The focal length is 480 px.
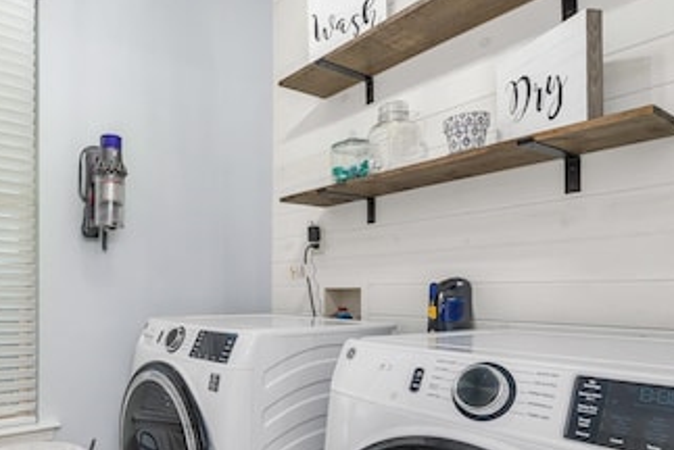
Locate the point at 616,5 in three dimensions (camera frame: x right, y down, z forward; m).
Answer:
(0.65, -0.52, 1.50)

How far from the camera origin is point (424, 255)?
5.88 ft

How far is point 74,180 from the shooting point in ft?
5.58

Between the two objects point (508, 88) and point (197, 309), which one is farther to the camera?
point (197, 309)

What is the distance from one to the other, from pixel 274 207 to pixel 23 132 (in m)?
1.16

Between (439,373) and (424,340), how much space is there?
27 cm

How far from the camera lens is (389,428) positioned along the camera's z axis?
32.4 inches

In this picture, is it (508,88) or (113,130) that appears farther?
(113,130)

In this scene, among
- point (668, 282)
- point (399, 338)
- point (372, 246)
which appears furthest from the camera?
point (372, 246)

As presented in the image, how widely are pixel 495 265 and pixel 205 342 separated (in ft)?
3.00

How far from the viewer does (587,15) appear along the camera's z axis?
1.39 meters

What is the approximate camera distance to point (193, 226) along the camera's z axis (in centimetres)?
206

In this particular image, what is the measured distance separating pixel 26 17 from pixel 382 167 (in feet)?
4.63

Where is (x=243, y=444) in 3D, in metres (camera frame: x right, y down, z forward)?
(-0.23, 0.54, 1.09)

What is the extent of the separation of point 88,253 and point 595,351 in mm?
1599

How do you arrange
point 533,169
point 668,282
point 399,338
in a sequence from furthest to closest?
point 533,169 > point 668,282 > point 399,338

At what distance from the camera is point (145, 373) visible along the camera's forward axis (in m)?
1.37

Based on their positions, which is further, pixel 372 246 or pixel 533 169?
pixel 372 246

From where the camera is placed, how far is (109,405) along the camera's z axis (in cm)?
167

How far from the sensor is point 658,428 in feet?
2.09

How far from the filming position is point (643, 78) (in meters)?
1.43

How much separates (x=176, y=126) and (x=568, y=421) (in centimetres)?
184

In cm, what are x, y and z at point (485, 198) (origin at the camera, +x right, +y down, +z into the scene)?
(42, -6, 167)
